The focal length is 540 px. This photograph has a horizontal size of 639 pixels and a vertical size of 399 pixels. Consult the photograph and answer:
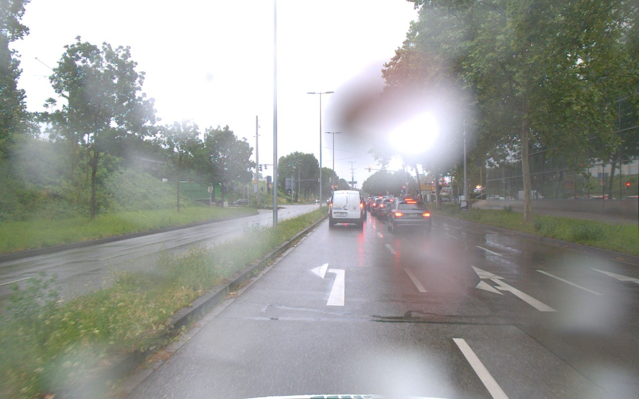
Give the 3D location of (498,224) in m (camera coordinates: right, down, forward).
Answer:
(8.77, 1.37, 27.21)

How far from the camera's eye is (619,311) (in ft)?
24.1

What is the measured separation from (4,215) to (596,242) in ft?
83.2

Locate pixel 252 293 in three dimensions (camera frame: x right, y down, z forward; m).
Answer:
(-1.12, 1.43, 8.26)

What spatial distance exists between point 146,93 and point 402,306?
25562 millimetres

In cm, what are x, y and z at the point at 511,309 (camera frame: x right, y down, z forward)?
(257, 149, 740)

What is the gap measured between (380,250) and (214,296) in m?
8.37

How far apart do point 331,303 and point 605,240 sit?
1170 cm

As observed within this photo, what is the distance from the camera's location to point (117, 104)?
2827 cm

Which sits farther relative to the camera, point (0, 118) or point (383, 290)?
point (0, 118)

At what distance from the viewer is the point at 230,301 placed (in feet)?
25.0

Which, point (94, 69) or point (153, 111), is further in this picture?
point (153, 111)

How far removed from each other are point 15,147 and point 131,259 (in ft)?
105

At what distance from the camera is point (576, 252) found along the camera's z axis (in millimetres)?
17750

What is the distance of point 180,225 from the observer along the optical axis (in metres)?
30.9

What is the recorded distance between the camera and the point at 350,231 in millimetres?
26612

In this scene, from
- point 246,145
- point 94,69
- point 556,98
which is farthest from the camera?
point 246,145

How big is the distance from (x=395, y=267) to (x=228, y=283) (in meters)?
4.46

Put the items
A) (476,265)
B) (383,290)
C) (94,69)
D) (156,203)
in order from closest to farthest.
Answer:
(383,290) → (476,265) → (94,69) → (156,203)

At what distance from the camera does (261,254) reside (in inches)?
453

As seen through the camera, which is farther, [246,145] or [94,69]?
[246,145]

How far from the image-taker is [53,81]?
130 ft

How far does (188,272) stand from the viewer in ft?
26.7
